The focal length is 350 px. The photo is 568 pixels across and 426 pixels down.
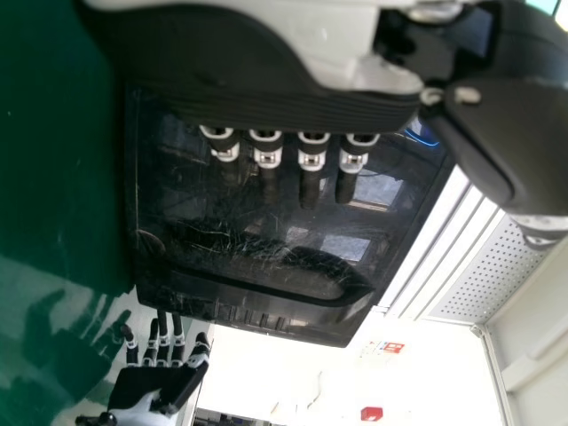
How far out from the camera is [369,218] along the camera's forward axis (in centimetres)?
26.2

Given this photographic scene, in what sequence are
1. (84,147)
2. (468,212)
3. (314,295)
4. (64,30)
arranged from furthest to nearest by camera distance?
(468,212)
(314,295)
(84,147)
(64,30)

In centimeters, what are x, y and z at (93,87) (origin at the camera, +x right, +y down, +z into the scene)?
(-12.2, -7.2, 18.8)

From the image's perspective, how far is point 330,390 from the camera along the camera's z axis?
1.003m

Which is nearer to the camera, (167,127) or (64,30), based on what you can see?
(64,30)

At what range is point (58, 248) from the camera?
7.62 inches

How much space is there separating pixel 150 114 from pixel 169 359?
0.268 meters

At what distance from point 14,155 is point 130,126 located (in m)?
0.098

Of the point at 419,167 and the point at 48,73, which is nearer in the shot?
the point at 48,73

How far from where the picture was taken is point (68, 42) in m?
0.149

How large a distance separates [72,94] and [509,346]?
985mm

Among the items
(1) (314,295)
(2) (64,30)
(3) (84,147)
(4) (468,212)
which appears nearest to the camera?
(2) (64,30)

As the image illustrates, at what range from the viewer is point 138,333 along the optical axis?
1.294 ft

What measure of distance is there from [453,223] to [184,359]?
0.542m

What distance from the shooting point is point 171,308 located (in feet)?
1.126

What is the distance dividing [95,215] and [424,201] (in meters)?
0.246

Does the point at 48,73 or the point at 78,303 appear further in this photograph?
the point at 78,303

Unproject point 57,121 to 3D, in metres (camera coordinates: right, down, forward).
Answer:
(-0.128, -0.046, 0.163)

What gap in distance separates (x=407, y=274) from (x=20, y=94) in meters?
0.752

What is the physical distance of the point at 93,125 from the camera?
0.202m

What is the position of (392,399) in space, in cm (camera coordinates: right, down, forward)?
(33.6, 64.5, 100.8)

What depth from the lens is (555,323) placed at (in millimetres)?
616

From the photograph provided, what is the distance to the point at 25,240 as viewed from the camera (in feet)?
0.518
